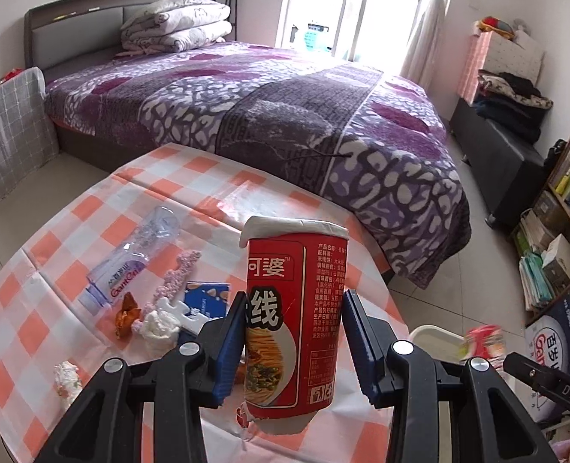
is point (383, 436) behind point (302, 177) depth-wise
nope
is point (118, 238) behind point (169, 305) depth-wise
yep
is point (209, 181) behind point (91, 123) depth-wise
nope
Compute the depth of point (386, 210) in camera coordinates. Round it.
approx. 49 cm
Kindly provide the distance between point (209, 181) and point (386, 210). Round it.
approx. 34 cm
